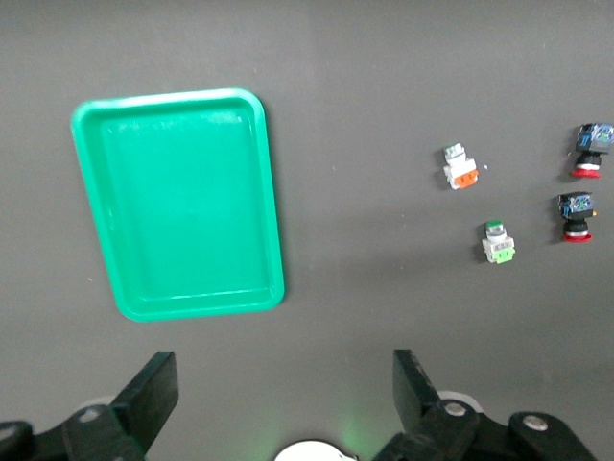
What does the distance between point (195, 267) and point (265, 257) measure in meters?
0.113

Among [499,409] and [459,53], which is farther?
[499,409]

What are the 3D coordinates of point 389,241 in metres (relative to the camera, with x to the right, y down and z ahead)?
(0.126, 0.011, 0.595)

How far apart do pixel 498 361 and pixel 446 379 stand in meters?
0.098

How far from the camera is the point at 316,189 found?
56.7cm

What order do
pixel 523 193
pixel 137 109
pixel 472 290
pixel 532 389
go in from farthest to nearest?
pixel 532 389 → pixel 472 290 → pixel 523 193 → pixel 137 109

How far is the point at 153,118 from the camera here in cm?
52.9

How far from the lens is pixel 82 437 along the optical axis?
3.74 inches

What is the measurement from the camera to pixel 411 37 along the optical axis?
513 millimetres

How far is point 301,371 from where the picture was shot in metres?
0.656

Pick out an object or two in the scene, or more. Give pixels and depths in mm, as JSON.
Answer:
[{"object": "green tray", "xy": [178, 202], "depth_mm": 563}, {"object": "green-capped white button", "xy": [499, 243], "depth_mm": 576}]

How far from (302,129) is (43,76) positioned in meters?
0.364

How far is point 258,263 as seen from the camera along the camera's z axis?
59.6cm

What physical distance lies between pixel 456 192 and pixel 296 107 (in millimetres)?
277

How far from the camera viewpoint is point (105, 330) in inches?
24.35

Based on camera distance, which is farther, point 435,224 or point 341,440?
point 341,440

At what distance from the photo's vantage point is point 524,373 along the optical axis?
0.676 metres

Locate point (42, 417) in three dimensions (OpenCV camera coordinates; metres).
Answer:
(-0.479, 0.327, 0.662)
